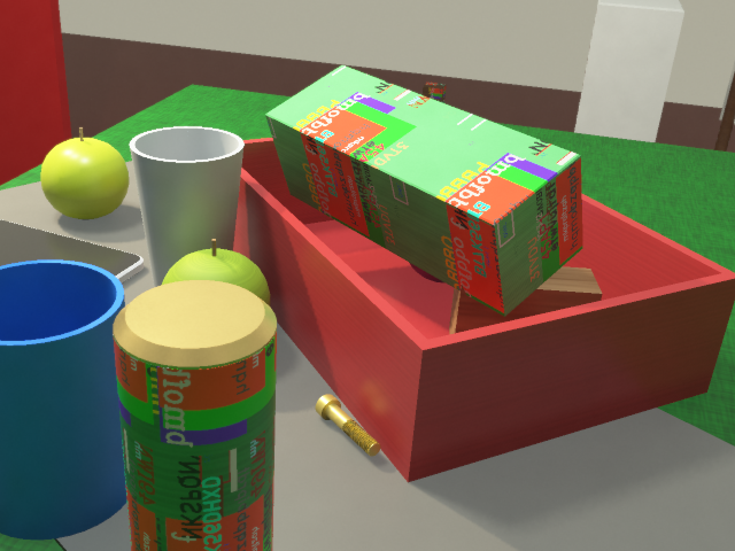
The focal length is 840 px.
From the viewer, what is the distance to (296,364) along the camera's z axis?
49.2 centimetres

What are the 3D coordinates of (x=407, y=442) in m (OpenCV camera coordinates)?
(0.019, 0.079, 0.400)

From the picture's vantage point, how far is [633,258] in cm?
52.0

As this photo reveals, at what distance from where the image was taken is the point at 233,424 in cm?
26.6

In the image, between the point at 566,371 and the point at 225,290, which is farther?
the point at 566,371

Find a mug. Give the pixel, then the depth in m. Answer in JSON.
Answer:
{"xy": [30, 393], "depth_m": 0.322}

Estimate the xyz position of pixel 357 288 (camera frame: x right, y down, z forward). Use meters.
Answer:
(-0.005, 0.007, 0.421)

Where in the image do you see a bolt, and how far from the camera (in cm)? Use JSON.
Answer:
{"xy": [346, 424], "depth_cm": 43.0}

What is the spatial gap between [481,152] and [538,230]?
0.179 ft

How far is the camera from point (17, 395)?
32.2 centimetres

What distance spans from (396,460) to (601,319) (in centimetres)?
12.2

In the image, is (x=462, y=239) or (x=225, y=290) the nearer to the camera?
(x=225, y=290)

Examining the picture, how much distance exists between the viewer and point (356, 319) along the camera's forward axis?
42.8 cm

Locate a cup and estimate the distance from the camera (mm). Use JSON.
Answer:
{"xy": [186, 191], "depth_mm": 493}

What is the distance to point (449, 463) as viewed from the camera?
0.415 meters

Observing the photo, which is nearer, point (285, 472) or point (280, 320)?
point (285, 472)

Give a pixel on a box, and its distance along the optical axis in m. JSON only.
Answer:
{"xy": [433, 184], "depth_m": 0.459}

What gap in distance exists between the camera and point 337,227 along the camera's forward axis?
0.664 meters

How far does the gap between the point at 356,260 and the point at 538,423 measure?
0.222 m

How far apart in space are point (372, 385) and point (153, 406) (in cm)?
17.9

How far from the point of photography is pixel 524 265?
0.462m
